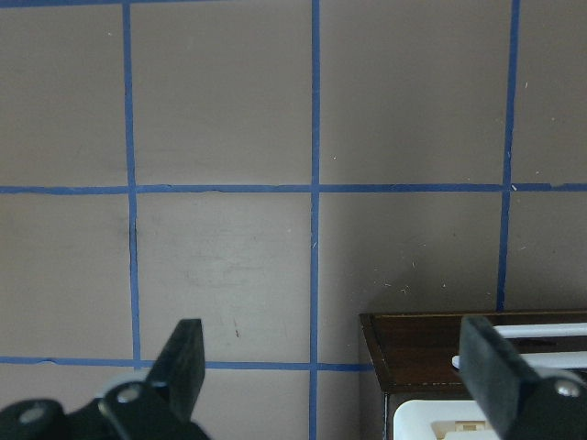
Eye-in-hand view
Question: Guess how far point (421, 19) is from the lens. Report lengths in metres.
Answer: 0.521 m

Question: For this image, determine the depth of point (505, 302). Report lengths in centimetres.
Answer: 54.6 cm

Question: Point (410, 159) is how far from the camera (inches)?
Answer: 21.1 in

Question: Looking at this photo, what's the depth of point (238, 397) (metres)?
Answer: 0.575 m

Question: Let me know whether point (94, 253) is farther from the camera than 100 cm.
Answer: no

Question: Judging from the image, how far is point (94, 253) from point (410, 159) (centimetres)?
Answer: 42.8 cm

